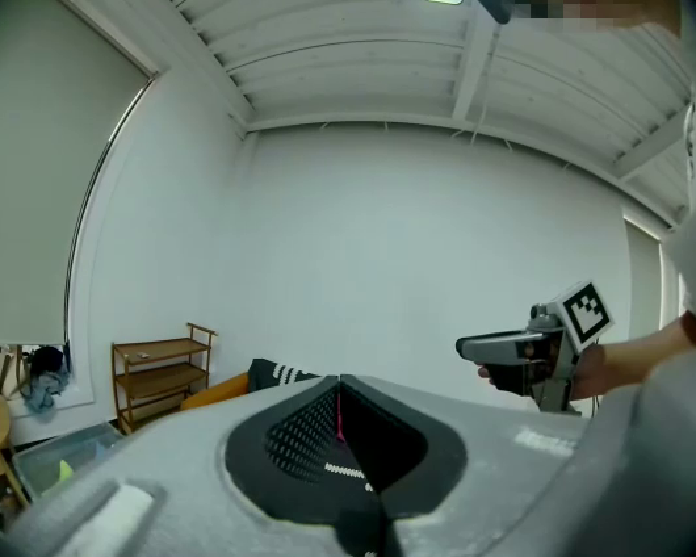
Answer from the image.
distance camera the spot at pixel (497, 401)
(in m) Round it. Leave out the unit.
1.2
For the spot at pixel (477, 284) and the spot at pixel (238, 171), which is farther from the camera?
spot at pixel (238, 171)
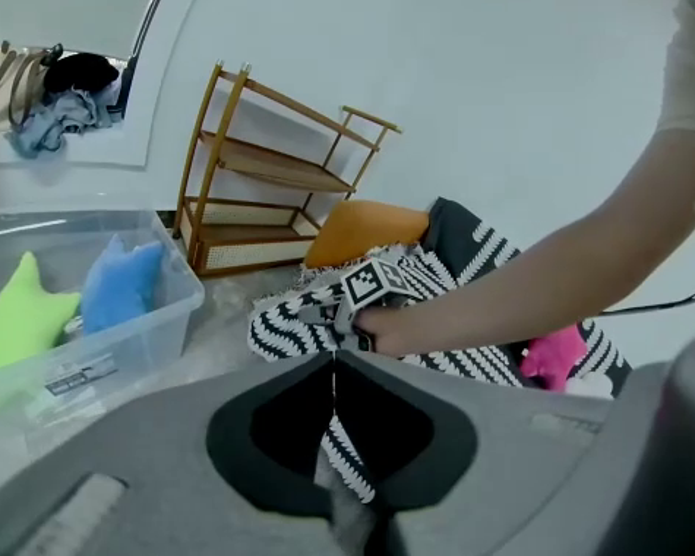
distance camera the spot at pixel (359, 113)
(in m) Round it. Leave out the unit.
0.9
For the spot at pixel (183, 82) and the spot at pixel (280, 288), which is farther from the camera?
spot at pixel (280, 288)
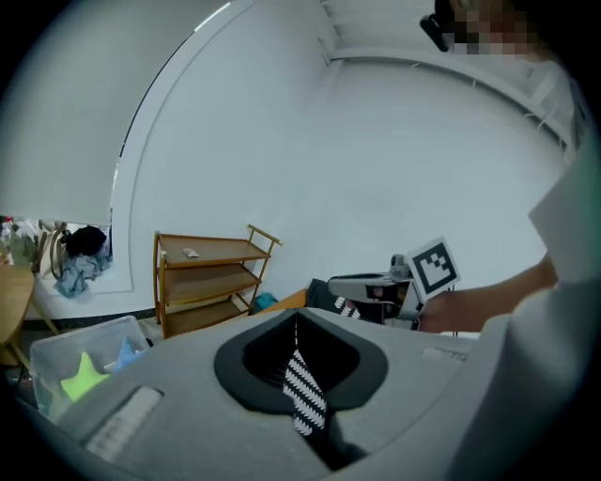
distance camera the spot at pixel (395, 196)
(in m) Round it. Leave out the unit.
0.8
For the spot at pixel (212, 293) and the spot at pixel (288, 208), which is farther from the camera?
spot at pixel (288, 208)
